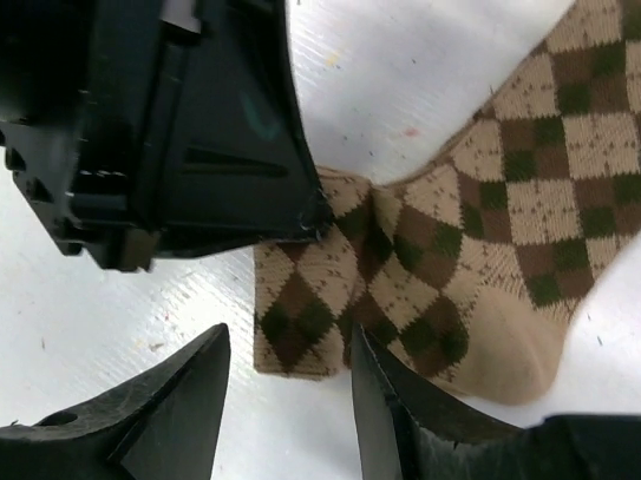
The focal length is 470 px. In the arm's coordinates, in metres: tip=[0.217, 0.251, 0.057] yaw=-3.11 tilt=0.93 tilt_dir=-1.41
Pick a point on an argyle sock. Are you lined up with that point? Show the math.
Argyle sock: pixel (466, 262)
Where the gripper would land if lowered vertically: (295, 335)
Gap right in the image ≈ 0.060 m
Gap up in the image ≈ 0.026 m
Image right, in the arm's axes = (cos(yaw), sin(yaw)) = (cos(-3.11), sin(-3.11)) = (-1.000, -0.032)
Image up, in the arm's axes = (-sin(yaw), cos(yaw)) = (0.032, -1.000)
Move = gap right * image right + gap up * image up = 0.060 * (-1.000, -0.032) + 0.026 * (0.032, -1.000) = (-0.059, -0.028) m
Target = tip + move = (0.217, 0.251) + (-0.059, -0.028) = (0.158, 0.223) m
Length of the move = sqrt((-0.059)^2 + (-0.028)^2) = 0.065 m
Lined up (within 0.02 m)? 0.065 >= 0.02, so no
